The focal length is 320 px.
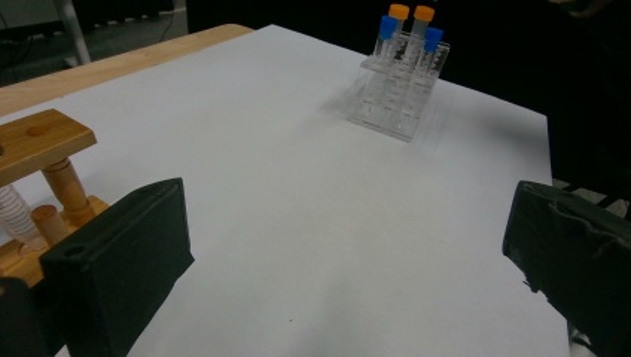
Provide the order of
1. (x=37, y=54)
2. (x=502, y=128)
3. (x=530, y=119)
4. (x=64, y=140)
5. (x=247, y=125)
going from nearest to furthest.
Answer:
(x=64, y=140) < (x=247, y=125) < (x=502, y=128) < (x=530, y=119) < (x=37, y=54)

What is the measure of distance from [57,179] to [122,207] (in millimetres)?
153

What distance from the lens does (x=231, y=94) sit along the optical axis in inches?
15.65

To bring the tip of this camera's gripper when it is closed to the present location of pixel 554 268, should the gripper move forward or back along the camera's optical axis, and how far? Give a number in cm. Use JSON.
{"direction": "back", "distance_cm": 4.2}

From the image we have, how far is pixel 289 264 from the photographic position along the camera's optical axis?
9.05 inches

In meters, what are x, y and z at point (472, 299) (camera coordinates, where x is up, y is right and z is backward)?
(-0.086, 0.112, -0.229)

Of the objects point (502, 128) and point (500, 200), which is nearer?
point (500, 200)

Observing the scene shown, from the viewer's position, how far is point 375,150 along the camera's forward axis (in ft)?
1.15

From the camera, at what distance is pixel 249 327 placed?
0.19m

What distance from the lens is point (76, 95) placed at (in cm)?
34.7

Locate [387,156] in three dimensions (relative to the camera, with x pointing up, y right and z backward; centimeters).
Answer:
(2.4, 7.7, -34.6)

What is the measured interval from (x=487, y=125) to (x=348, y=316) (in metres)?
0.35

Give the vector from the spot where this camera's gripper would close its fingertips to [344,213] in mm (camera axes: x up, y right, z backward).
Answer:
(-22, 15, -161)

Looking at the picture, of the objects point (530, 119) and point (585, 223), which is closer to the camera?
point (585, 223)

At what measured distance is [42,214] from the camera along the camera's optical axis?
5.80 inches

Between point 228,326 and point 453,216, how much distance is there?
8.27 inches

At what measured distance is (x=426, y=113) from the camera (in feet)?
1.43

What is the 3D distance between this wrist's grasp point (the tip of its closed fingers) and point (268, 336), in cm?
12.1

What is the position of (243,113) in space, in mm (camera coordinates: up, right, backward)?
(75, -82, -369)

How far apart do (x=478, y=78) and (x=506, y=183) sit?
1.960 feet

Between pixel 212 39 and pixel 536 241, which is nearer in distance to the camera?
pixel 536 241

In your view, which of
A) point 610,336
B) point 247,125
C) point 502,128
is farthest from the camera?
point 502,128

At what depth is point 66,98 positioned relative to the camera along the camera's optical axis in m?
0.34

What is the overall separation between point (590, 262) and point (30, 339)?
0.10 metres

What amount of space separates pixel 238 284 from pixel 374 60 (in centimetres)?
27.7

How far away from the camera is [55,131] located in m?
0.17

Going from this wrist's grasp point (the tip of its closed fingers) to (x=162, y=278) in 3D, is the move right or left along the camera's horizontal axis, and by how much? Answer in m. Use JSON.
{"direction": "left", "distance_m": 0.045}
